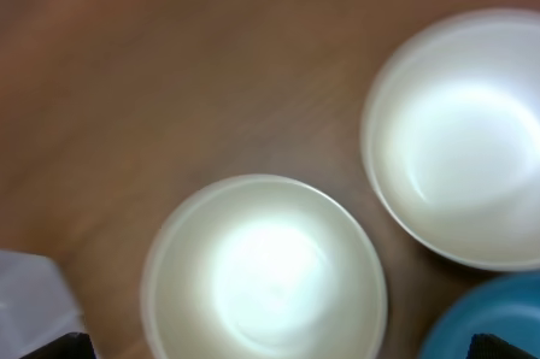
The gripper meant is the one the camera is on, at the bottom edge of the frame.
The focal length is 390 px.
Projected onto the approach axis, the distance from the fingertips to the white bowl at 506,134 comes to 24 cm.
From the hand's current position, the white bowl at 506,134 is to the right.
